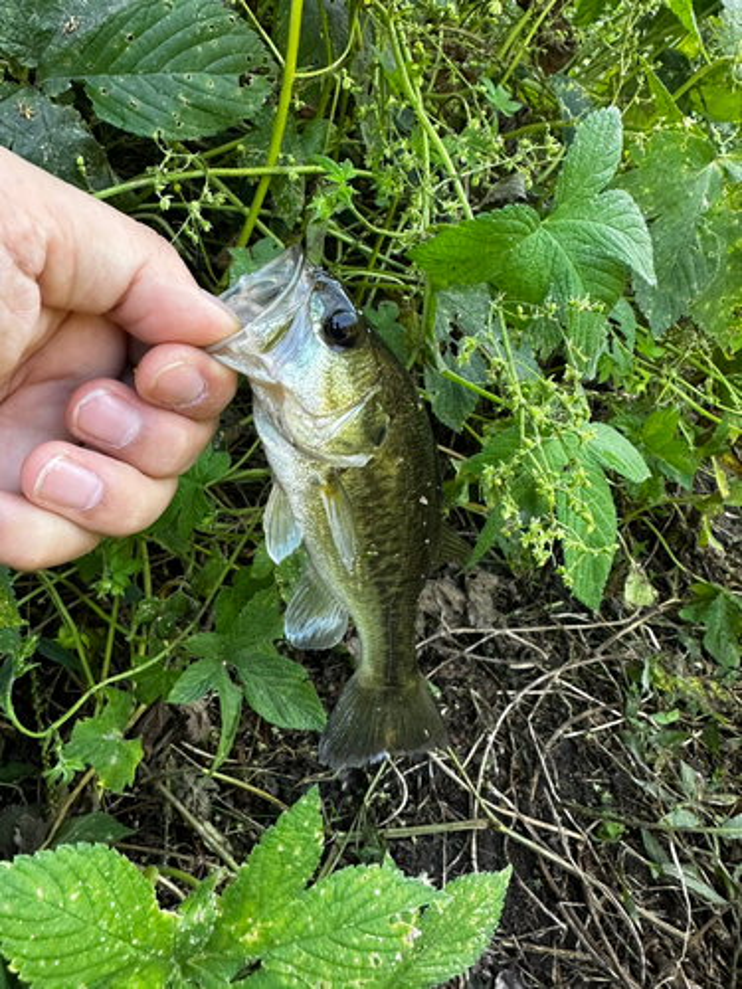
Query: Please tell me the depth of the green leaf at (555, 240) as seen from the camera.
Result: 31.7 cm
Query: Which is closer to where the photo was taken from, the spot at pixel (268, 748) or the spot at pixel (337, 382)?
Result: the spot at pixel (337, 382)
Query: How far back from the lens is the spot at pixel (8, 50)?
Result: 32.6 cm
